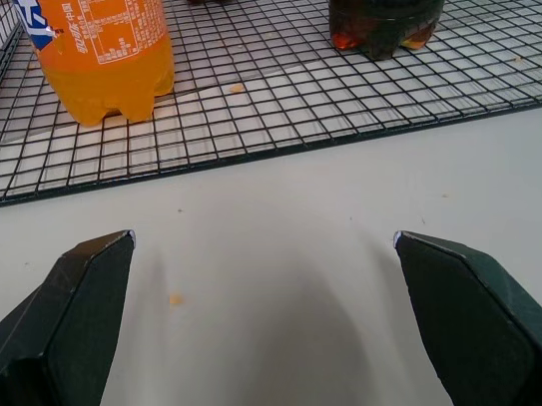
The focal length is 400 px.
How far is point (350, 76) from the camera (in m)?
0.223
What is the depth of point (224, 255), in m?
0.141
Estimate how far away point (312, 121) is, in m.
0.194
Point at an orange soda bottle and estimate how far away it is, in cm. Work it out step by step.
Location: (98, 43)
Endpoints: (37, 55), (172, 55)
Size in pixels = 172 − 37 = 135 px
Real size ≈ 6.1 cm
Depth = focal length × real size ÷ size in pixels = 400 × 6.1 ÷ 135 = 18.1 cm
